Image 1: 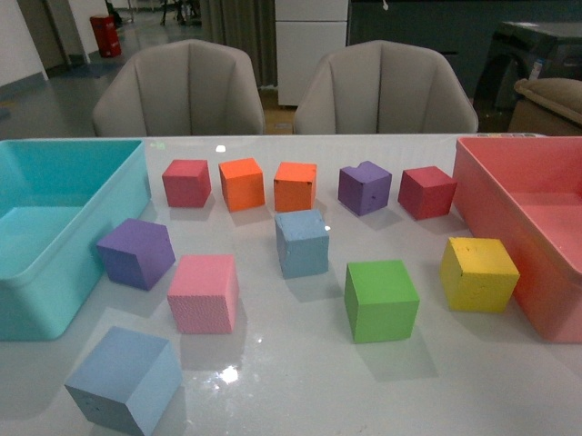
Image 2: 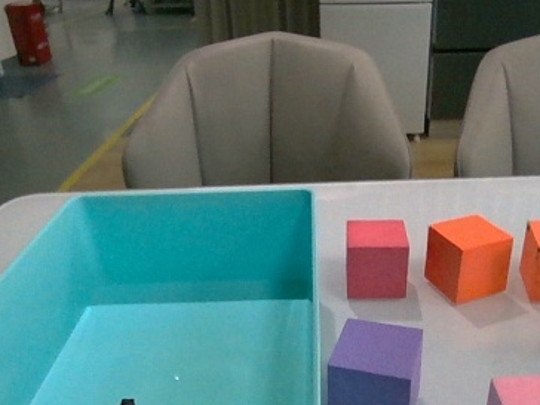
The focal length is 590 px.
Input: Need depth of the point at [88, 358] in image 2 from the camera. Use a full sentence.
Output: The point at [88, 358] in image 2 sits 0.521 metres from the camera.
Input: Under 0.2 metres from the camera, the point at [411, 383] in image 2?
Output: No.
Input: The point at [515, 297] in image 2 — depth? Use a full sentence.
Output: In camera coordinates, the point at [515, 297] in image 2 has a depth of 0.566 metres.
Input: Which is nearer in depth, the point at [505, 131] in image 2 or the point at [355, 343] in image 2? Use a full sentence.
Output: Between the point at [505, 131] in image 2 and the point at [355, 343] in image 2, the one closer to the camera is the point at [355, 343] in image 2.
